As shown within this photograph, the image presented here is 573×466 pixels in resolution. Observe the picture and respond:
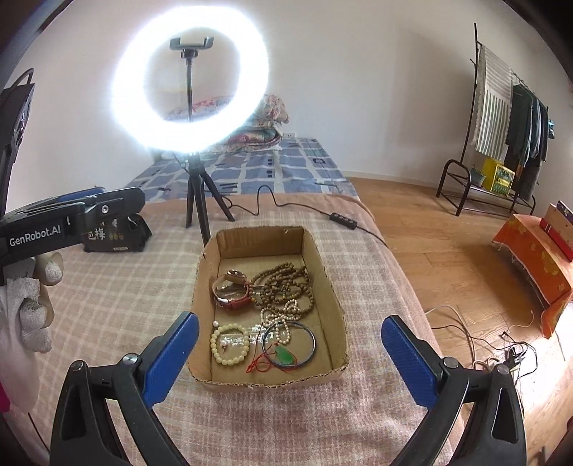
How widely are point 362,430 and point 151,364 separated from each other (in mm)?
245

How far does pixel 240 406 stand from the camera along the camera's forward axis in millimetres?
209

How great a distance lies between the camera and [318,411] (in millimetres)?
206

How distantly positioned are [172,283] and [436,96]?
215.7 cm

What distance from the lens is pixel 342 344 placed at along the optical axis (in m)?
0.23

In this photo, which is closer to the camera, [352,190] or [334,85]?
[352,190]

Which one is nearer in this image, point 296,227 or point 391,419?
point 391,419

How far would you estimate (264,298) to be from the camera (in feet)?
1.06

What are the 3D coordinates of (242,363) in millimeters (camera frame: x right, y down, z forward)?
(-58, 145, 250)

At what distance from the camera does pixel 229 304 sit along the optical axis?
12.03 inches

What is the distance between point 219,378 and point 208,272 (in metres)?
0.17

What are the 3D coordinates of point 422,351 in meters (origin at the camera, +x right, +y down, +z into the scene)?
(0.054, 0.041, 0.070)

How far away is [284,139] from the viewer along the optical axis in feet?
4.60

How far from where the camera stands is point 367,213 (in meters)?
0.60

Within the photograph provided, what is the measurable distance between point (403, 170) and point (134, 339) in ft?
6.84

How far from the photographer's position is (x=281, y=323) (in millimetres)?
296

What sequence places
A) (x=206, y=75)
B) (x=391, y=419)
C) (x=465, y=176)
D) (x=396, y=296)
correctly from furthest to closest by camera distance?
(x=465, y=176) > (x=206, y=75) > (x=396, y=296) > (x=391, y=419)

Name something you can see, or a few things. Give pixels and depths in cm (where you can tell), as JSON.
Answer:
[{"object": "watch", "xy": [232, 291], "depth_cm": 34.3}, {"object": "lit ring light", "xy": [190, 80]}, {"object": "green pendant", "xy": [285, 355], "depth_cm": 25.8}, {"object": "cream bead bracelet", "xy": [229, 345]}, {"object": "tripod", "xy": [199, 200], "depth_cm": 40.0}]
